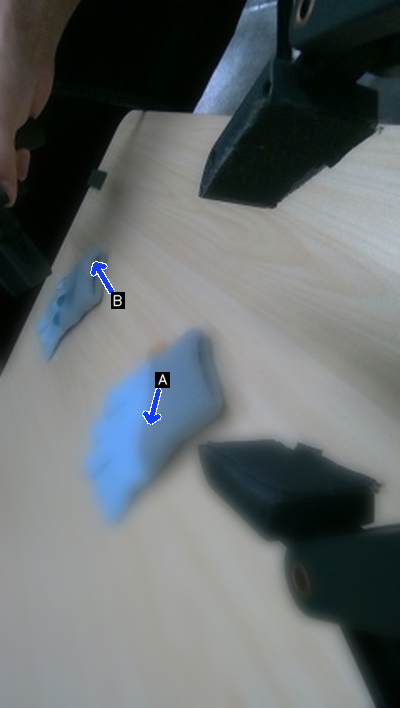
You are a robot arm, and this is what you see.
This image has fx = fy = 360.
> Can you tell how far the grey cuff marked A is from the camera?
Looks like 209 mm.
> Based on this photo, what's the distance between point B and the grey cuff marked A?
~195 mm
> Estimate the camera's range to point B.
The camera is 343 mm from point B.
